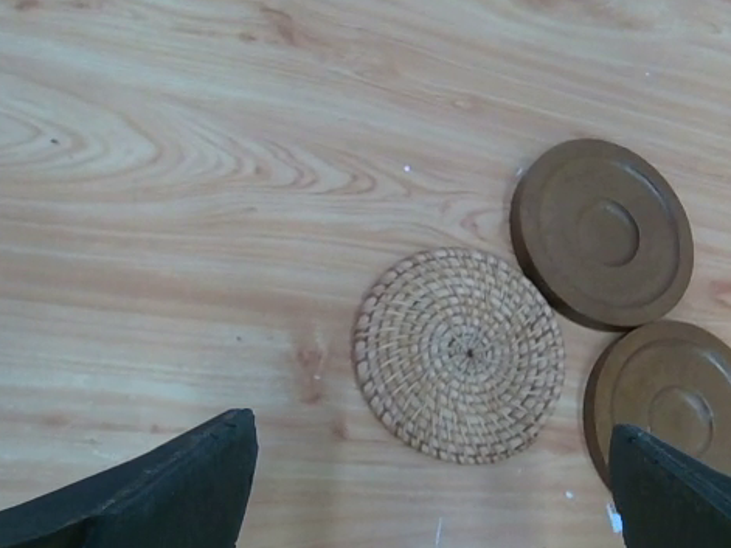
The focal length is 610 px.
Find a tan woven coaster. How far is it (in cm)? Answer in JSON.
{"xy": [460, 356], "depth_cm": 29.6}
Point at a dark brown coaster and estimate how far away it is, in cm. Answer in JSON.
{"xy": [601, 236], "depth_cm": 33.0}
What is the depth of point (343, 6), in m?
0.324
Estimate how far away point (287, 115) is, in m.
0.298
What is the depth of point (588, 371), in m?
0.317
